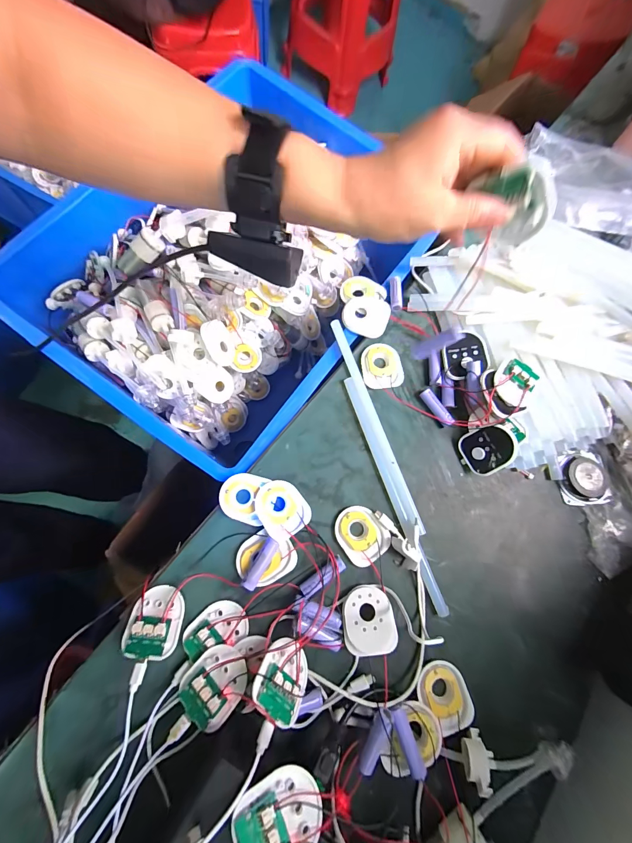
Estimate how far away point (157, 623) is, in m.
0.300
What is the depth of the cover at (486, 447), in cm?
36.5
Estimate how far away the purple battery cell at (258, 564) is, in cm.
33.1
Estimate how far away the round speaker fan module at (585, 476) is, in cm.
38.6
